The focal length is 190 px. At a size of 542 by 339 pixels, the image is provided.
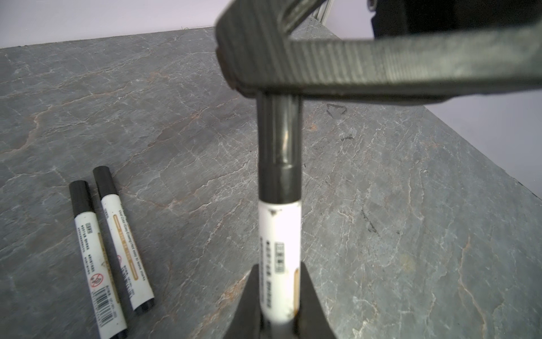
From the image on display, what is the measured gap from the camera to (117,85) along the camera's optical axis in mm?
264

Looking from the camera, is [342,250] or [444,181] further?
[444,181]

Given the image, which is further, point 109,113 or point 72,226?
point 109,113

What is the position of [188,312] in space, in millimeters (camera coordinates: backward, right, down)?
(-159, -72, 113)

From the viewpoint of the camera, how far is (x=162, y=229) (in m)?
0.186

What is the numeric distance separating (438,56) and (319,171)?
23.1 cm

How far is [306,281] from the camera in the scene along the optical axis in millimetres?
68

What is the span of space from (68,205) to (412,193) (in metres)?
0.419

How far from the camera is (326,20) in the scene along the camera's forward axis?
0.604 m

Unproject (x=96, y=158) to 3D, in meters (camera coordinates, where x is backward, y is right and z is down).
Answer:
(-0.207, -0.193, -0.008)

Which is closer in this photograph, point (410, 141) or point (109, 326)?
point (109, 326)

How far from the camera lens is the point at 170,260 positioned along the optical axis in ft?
0.574

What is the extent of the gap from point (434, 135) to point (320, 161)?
28.5 centimetres

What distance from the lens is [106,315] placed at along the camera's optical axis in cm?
13.8

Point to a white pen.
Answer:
(279,234)

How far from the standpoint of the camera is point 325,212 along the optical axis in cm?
23.8

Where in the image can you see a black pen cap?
[279, 132]

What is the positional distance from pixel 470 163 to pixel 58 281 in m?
0.594

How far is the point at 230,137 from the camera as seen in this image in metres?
0.263
